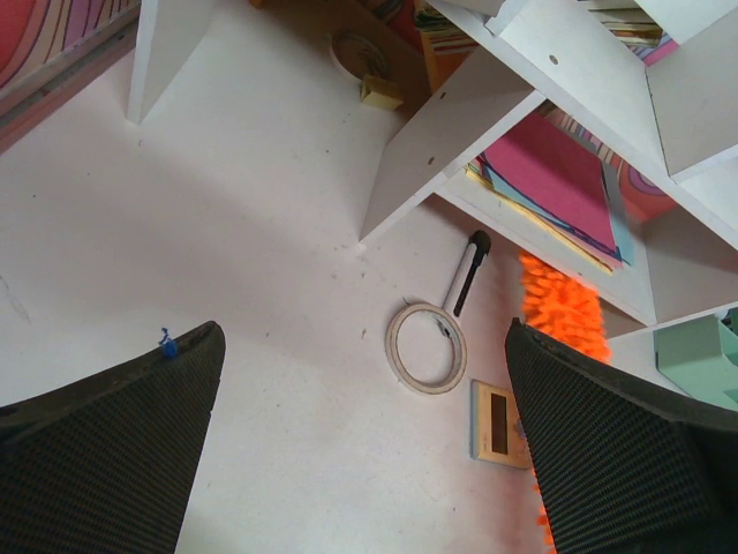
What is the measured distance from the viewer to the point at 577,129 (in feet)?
1.873

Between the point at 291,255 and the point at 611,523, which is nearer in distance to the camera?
the point at 611,523

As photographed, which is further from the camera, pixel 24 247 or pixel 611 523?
pixel 24 247

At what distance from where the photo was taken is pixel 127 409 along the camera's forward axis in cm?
9.1

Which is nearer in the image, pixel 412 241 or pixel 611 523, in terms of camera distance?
pixel 611 523

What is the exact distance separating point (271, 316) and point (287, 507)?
15.3 cm

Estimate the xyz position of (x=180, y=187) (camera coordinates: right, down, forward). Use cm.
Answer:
(-16.8, -7.9, 40.3)

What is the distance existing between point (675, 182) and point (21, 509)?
1.365 feet

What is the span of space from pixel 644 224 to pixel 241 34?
54.8cm

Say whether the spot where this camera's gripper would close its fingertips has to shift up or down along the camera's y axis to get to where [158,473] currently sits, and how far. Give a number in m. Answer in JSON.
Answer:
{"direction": "down", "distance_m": 0.028}

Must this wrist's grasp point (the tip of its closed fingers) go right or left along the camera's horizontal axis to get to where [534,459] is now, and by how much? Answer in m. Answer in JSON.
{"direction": "right", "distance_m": 0.047}

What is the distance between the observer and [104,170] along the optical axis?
374mm

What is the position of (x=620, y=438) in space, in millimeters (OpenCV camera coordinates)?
(45, 29, 80)

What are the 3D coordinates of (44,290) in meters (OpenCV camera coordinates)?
(-0.231, 0.010, 0.319)

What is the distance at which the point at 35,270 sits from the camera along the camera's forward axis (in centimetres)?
32.1

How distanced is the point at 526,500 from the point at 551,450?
418 mm

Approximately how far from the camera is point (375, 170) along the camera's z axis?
54.1 centimetres

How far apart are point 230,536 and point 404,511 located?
15.1 centimetres

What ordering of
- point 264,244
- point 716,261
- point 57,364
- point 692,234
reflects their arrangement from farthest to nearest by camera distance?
point 692,234 → point 716,261 → point 264,244 → point 57,364

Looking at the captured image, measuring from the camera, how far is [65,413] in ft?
0.245

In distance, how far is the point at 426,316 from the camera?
1.613 ft

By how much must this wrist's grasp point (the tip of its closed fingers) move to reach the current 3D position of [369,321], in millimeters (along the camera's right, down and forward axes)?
(2, 27, 302)

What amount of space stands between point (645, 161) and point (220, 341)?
0.335 meters

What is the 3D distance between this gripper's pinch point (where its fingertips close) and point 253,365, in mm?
251

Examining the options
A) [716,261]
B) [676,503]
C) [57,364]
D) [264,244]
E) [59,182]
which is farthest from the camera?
[716,261]

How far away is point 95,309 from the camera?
331 millimetres

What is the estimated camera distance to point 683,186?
1.142ft
